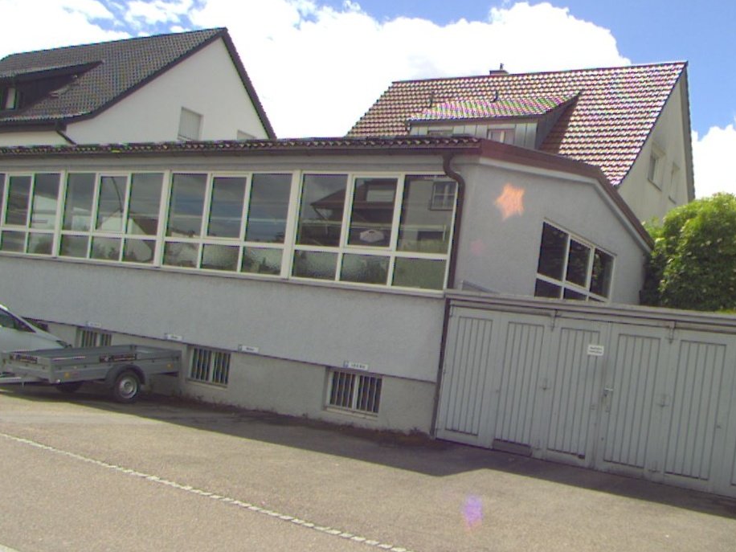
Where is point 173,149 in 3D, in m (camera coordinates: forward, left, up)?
(16.16, 3.66, 2.28)

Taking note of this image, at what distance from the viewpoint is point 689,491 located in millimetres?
9251

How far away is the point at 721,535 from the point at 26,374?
10.9 metres

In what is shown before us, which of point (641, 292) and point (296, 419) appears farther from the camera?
point (641, 292)

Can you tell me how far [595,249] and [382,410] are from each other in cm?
633

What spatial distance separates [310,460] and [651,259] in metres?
12.1

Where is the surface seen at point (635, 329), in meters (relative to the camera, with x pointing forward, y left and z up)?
(10.03, -3.50, -0.66)

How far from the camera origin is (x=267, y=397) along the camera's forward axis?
14183 mm

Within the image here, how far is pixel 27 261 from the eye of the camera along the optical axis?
19.0 m

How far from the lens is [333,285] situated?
1358 centimetres

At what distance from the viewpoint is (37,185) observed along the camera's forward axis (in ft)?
71.3

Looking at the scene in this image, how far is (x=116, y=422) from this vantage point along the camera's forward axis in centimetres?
1120

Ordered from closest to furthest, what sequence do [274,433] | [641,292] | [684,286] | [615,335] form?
[615,335], [274,433], [684,286], [641,292]

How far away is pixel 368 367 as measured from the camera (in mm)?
12928

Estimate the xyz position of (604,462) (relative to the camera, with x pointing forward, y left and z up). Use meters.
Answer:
(10.03, -3.12, -2.35)

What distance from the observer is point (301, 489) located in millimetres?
7421

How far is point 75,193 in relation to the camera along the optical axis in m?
22.5

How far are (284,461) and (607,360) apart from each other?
437 centimetres

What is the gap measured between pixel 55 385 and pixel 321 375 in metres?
4.16

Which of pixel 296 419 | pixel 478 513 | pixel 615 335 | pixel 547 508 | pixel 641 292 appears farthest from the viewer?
pixel 641 292

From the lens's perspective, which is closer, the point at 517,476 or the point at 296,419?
the point at 517,476

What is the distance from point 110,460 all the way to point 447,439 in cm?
513

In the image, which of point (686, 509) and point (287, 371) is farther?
point (287, 371)
